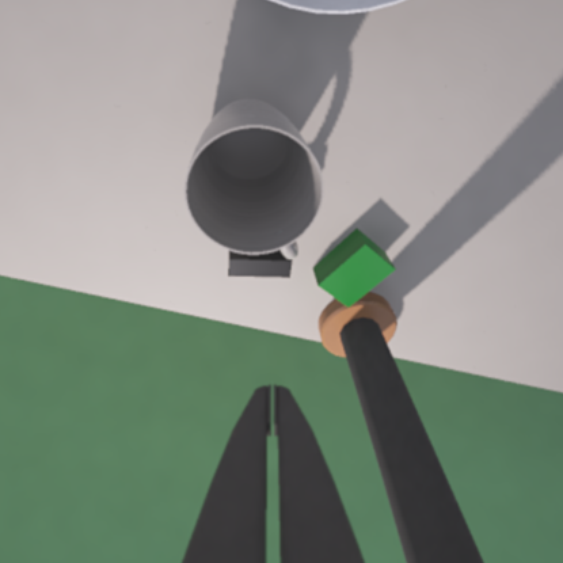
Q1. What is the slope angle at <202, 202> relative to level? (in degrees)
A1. about 88°

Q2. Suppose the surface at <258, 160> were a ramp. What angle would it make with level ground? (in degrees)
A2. about 0°

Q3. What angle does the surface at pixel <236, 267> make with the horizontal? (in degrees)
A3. about 2°

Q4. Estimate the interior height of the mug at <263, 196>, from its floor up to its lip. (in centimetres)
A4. about 10.9 cm

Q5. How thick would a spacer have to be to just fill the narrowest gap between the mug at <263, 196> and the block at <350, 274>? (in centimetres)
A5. about 7.1 cm

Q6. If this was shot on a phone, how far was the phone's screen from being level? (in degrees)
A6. about 38°

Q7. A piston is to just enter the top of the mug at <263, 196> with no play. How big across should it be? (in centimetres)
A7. about 8.2 cm

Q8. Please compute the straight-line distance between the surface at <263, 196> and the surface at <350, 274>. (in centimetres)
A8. about 12.3 cm

